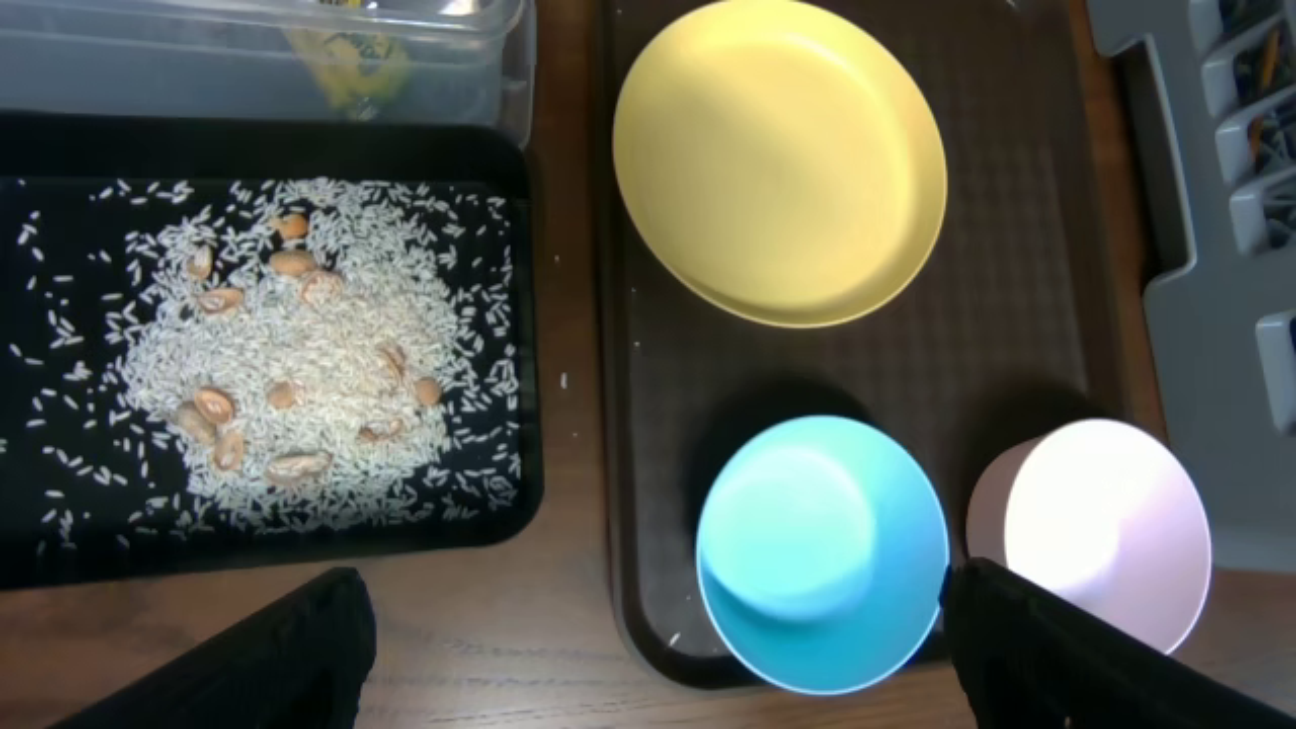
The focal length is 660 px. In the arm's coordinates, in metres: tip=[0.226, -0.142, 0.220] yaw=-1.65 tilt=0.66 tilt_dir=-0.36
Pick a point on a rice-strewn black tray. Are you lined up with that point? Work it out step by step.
Rice-strewn black tray: at (73, 152)
Where the gripper would land if it went straight down: (547, 516)
Offset right in the picture ≈ -0.210 m
Offset up in the picture ≈ 0.153 m
Picture right, in the arm's axes = (cos(yaw), sin(yaw)) = (cos(-1.65), sin(-1.65)) = (-0.079, -0.997)
Picture up, in the arm's axes = (-sin(yaw), cos(yaw)) = (0.997, -0.079)
Move = offset right · picture right + offset up · picture up = -0.210 · (-0.079, -0.997) + 0.153 · (0.997, -0.079) = (0.169, 0.197) m
New position = tip + move = (0.226, -0.142) + (0.169, 0.197) = (0.395, 0.055) m
Distance to move = √(0.169² + 0.197²) = 0.260 m
Lined up (within 0.02 m)? 0.260 ≥ 0.02, so no
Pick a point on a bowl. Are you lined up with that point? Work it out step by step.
Bowl: at (821, 527)
Where the gripper would land if it went straight down: (547, 516)
Offset right in the picture ≈ 0.134 m
Offset up in the picture ≈ -0.005 m
Picture right, in the arm's axes = (cos(yaw), sin(yaw)) = (cos(-1.65), sin(-1.65)) = (-0.079, -0.997)
Picture up, in the arm's axes = (-sin(yaw), cos(yaw)) = (0.997, -0.079)
Move = offset right · picture right + offset up · picture up = 0.134 · (-0.079, -0.997) + (-0.005) · (0.997, -0.079) = (-0.016, -0.133) m
New position = tip + move = (0.226, -0.142) + (-0.016, -0.133) = (0.210, -0.275) m
Distance to move = √((-0.016)² + (-0.133)²) = 0.134 m
Lined up (within 0.02 m)? 0.134 ≥ 0.02, so no
